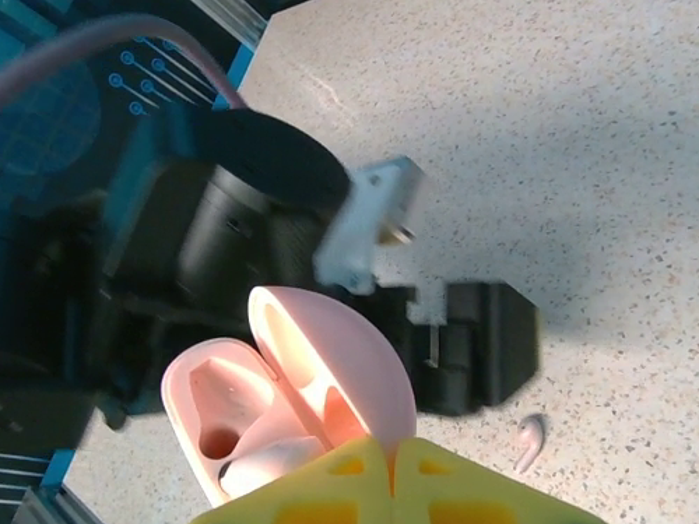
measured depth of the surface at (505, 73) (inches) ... 18.3
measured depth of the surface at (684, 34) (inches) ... 14.4
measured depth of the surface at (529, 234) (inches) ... 15.2
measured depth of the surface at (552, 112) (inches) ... 16.3
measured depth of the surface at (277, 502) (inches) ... 2.8
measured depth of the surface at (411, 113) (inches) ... 20.7
